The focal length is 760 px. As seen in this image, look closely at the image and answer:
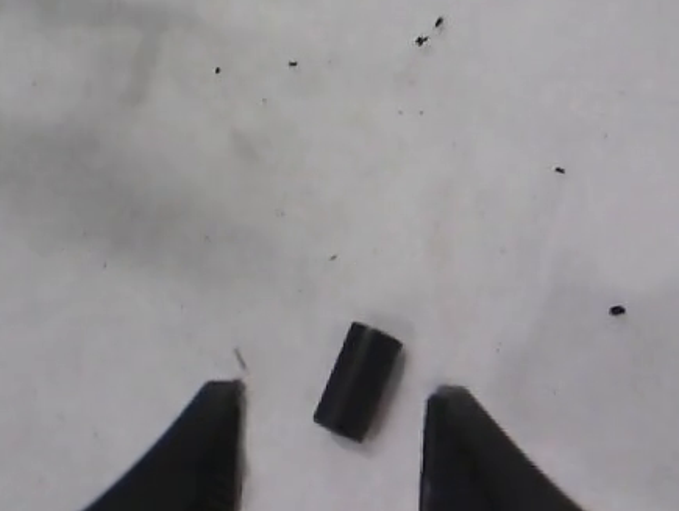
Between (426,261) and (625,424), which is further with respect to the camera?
(426,261)

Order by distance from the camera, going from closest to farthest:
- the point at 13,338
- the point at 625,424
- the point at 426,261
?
the point at 625,424 < the point at 426,261 < the point at 13,338

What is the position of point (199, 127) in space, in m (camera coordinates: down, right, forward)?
(-0.049, -0.053, 0.289)

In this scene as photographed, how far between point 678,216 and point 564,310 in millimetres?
46

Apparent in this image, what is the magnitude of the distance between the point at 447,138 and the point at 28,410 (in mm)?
178

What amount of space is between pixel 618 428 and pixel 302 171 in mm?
135

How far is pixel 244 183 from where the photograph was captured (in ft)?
0.914

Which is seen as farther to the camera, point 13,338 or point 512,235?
point 13,338

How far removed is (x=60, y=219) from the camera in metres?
0.293

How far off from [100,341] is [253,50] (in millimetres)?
123

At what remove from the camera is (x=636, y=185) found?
0.245 metres

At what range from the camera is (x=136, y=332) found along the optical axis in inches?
10.78

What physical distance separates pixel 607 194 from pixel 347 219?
86 millimetres

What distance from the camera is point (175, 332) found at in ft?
0.887

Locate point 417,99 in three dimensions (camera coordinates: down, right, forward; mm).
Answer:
(-56, 28, 271)

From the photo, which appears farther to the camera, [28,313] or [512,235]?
[28,313]

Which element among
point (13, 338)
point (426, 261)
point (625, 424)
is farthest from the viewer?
point (13, 338)

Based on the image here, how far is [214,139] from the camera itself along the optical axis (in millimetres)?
286

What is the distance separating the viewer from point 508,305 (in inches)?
9.66

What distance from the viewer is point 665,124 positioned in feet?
0.813

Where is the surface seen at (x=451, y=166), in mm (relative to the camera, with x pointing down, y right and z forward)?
(-31, 39, 261)

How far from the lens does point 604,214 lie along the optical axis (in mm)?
245

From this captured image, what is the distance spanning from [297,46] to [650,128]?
129 millimetres
